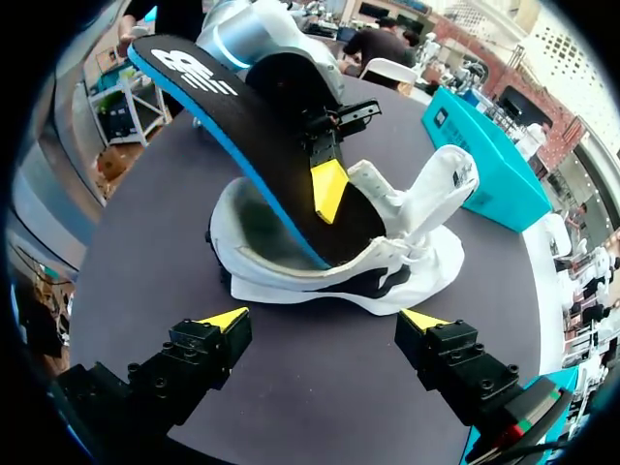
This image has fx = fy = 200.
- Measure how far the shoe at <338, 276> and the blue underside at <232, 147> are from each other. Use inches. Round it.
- 4 inches.
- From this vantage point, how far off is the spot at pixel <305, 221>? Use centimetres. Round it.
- 11 centimetres.
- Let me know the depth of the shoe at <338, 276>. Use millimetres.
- 133 millimetres.
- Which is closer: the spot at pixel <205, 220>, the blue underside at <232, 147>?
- The blue underside at <232, 147>.
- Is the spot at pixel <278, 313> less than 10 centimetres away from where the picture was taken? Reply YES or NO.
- NO.
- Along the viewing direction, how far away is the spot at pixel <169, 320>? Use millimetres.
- 160 millimetres.
